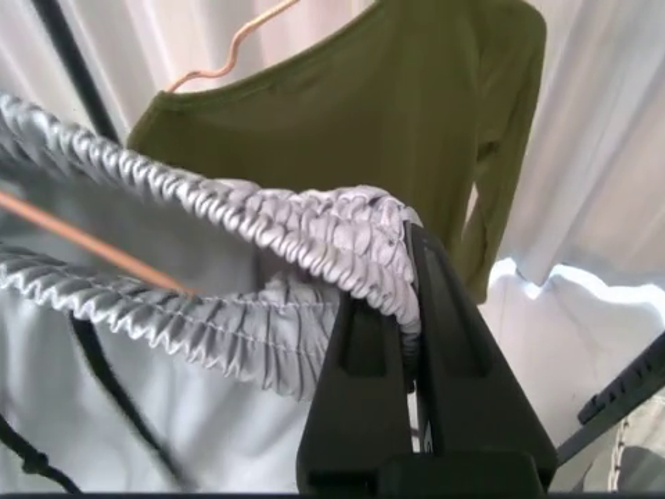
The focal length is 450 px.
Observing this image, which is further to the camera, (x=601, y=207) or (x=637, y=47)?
(x=601, y=207)

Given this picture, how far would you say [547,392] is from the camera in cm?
117.1

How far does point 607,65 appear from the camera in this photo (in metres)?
0.886

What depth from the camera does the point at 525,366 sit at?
1.222 m

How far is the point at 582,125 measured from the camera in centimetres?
99.2

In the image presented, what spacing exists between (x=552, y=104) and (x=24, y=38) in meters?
1.398

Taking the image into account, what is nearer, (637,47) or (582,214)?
(637,47)

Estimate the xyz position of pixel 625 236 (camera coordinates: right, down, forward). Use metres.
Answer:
(0.810, -0.036, 1.180)

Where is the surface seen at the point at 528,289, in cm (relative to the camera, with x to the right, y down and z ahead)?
(62.7, 12.6, 139.3)

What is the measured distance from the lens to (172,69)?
1.267 metres

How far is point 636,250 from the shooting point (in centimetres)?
120.3

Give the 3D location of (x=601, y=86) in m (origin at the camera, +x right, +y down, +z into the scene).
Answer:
(0.578, -0.350, 0.918)

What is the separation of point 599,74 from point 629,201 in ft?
1.224

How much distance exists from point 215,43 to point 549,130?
0.866 m

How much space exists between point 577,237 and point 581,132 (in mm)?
359

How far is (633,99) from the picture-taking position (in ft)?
2.992

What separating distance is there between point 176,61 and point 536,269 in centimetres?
120.2

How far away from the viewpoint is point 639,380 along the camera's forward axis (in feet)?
1.682

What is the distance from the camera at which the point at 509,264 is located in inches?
54.70

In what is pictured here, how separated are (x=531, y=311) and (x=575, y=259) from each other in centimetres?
20.4
